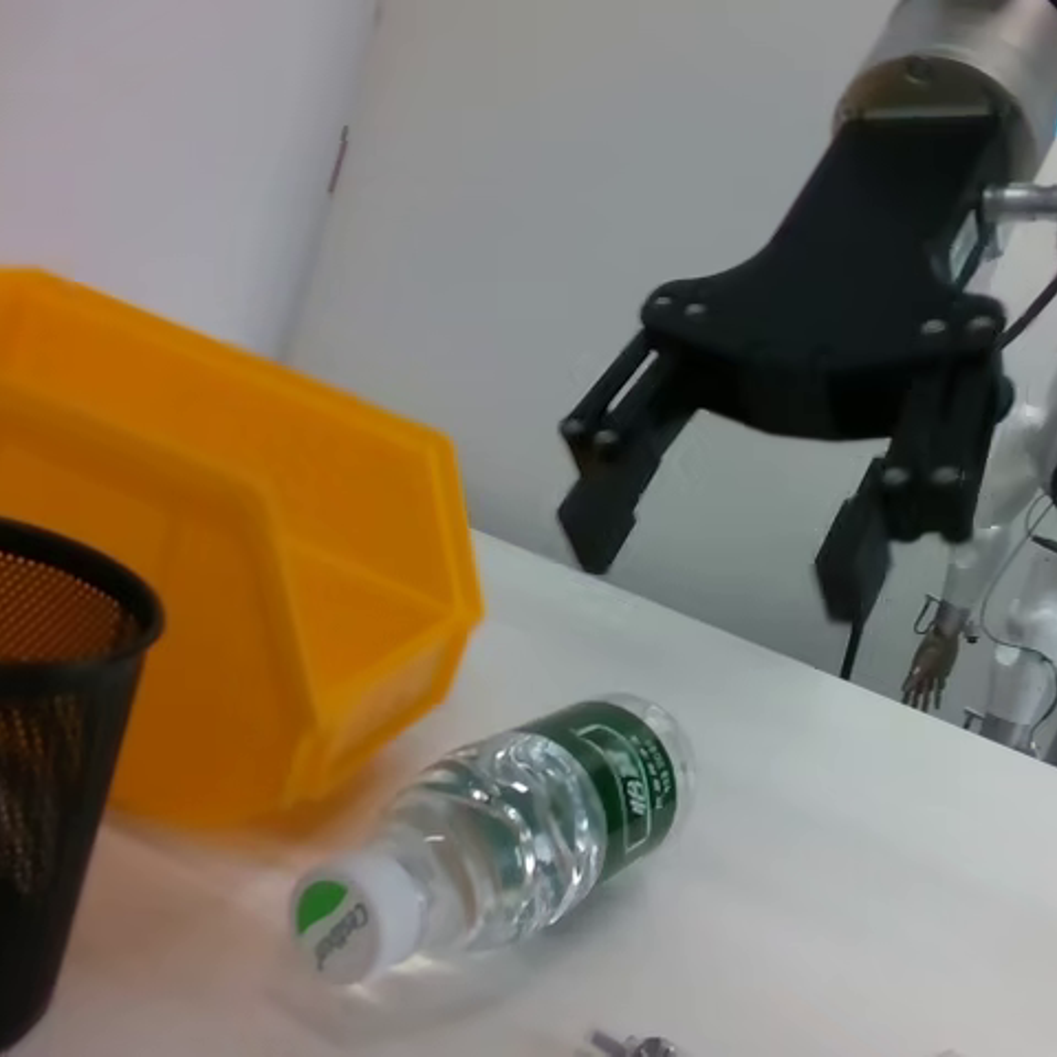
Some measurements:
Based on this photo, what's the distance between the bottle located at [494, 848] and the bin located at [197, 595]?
Around 11.1 centimeters.
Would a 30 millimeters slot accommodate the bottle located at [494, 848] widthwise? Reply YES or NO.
NO
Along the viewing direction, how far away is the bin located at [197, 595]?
Around 38.5 centimeters.
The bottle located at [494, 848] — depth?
Roughly 37.8 centimeters.
